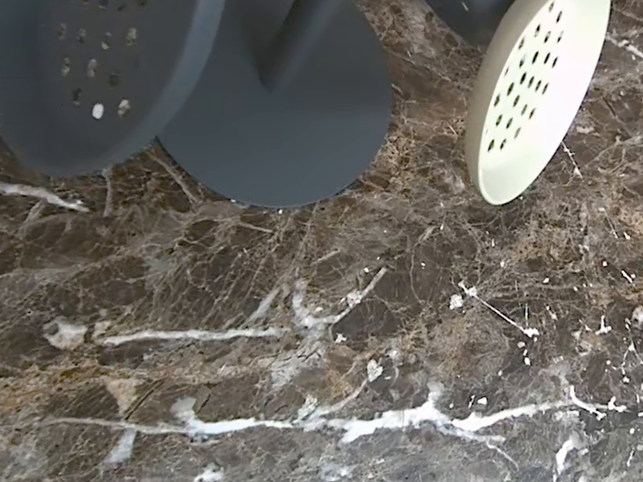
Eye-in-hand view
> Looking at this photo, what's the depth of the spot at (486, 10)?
approximately 8.9 in
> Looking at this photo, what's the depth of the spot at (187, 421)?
approximately 13.1 in
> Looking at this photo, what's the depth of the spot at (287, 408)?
approximately 13.5 in
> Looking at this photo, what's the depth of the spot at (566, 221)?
approximately 15.6 in
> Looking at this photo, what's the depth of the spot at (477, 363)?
approximately 14.6 in
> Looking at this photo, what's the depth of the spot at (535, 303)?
approximately 15.1 in
